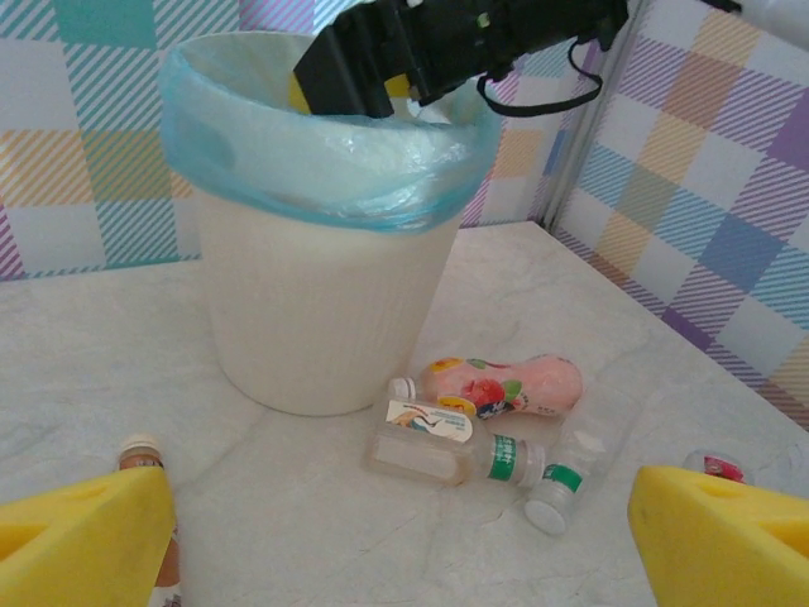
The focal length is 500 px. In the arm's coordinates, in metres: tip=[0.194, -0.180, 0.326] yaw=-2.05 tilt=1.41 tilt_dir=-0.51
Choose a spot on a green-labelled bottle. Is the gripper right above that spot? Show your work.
Green-labelled bottle: at (569, 481)
Where the gripper would land: below the image
Error right in the image ~ 0.203 m
Error up in the image ~ 0.209 m
Image right, in the arm's axes = (cos(yaw), sin(yaw)) = (cos(-2.05), sin(-2.05)) = (-0.461, -0.887)
Image up, in the arm's axes = (-sin(yaw), cos(yaw)) = (0.887, -0.461)
Move = error right * image right + error up * image up = 0.203 * (-0.461, -0.887) + 0.209 * (0.887, -0.461) = (0.092, -0.276) m
New position = tip + move = (0.194, -0.180) + (0.092, -0.276) = (0.286, -0.456) m
Length of the move = sqrt(0.092**2 + (-0.276)**2) = 0.291 m
Lined up (within 0.02 m)? 0.291 >= 0.02, so no
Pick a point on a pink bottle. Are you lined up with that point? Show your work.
Pink bottle: at (525, 386)
Where the gripper would land: below the image
Error right in the image ~ 0.179 m
Error up in the image ~ 0.307 m
Image right, in the arm's axes = (cos(yaw), sin(yaw)) = (cos(-2.05), sin(-2.05)) = (-0.461, -0.887)
Image up, in the arm's axes = (-sin(yaw), cos(yaw)) = (0.887, -0.461)
Move = error right * image right + error up * image up = 0.179 * (-0.461, -0.887) + 0.307 * (0.887, -0.461) = (0.190, -0.300) m
New position = tip + move = (0.194, -0.180) + (0.190, -0.300) = (0.384, -0.480) m
Length of the move = sqrt(0.190**2 + (-0.300)**2) = 0.355 m
Lined up (within 0.02 m)? 0.355 >= 0.02, so no
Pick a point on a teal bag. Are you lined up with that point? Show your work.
Teal bag: at (316, 177)
Where the gripper would land: below the image
Error right in the image ~ -0.044 m
Error up in the image ~ 0.249 m
Image right, in the arm's axes = (cos(yaw), sin(yaw)) = (cos(-2.05), sin(-2.05)) = (-0.461, -0.887)
Image up, in the arm's axes = (-sin(yaw), cos(yaw)) = (0.887, -0.461)
Move = error right * image right + error up * image up = -0.044 * (-0.461, -0.887) + 0.249 * (0.887, -0.461) = (0.241, -0.076) m
New position = tip + move = (0.194, -0.180) + (0.241, -0.076) = (0.435, -0.256) m
Length of the move = sqrt(0.241**2 + (-0.076)**2) = 0.253 m
Lined up (within 0.02 m)? 0.253 >= 0.02, so no
